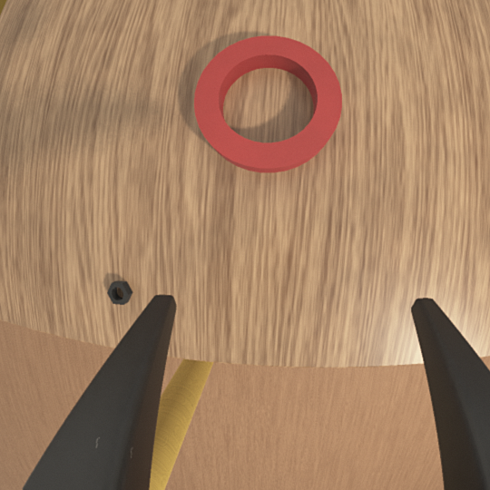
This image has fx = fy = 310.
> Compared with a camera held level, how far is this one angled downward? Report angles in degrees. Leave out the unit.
83
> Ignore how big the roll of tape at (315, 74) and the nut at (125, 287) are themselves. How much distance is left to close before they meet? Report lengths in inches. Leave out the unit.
5.4
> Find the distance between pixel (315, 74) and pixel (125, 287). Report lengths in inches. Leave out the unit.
9.3
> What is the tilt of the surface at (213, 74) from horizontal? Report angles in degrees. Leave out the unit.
0
